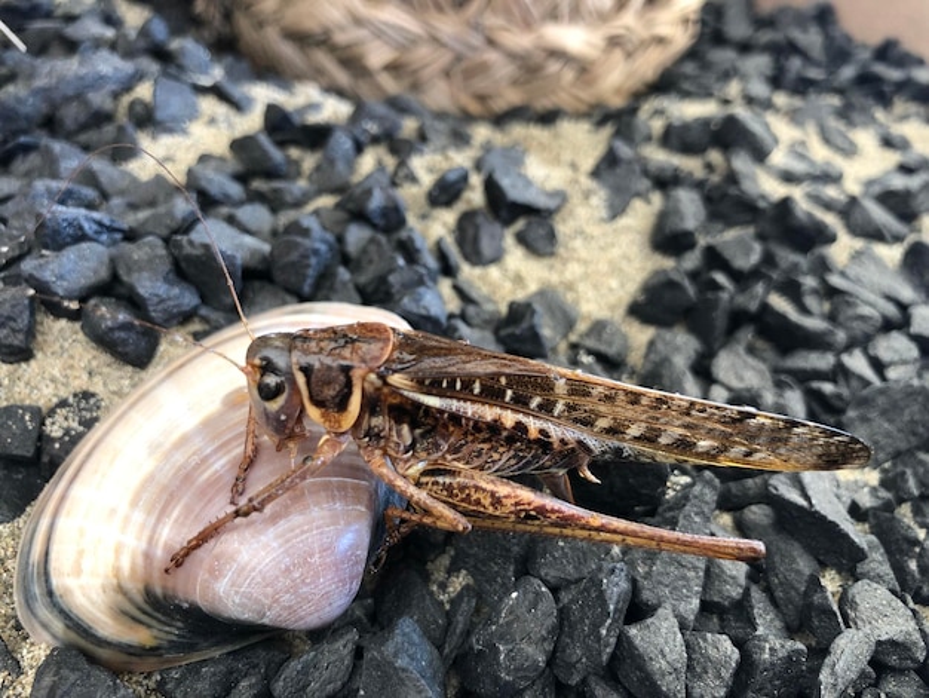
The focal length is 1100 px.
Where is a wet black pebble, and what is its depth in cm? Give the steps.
Location: (591, 621)
Opposite edges: (567, 683), (615, 563)
Size in the image = sqrt((615 - 567)^2 + (683 - 563)^2) = 129 px
Actual size ≈ 1.1 cm
Depth = focal length * actual size / size in the image = 1100 * 1.1 / 129 = 9.4 cm
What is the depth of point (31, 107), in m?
0.132
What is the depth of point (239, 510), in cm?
9.3
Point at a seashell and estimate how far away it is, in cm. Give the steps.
Location: (172, 502)
Opposite edges: (27, 630), (404, 324)
Size in the image = sqrt((404 - 27)^2 + (630 - 324)^2) = 486 px
Actual size ≈ 4.1 cm
Depth = focal length * actual size / size in the image = 1100 * 4.1 / 486 = 9.3 cm
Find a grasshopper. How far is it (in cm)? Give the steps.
Location: (499, 435)
Opposite edges: (250, 412), (861, 465)
Size in the image = sqrt((861 - 250)^2 + (465 - 412)^2) = 613 px
Actual size ≈ 5.6 cm
Depth = focal length * actual size / size in the image = 1100 * 5.6 / 613 = 10.0 cm
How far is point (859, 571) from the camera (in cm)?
10.5
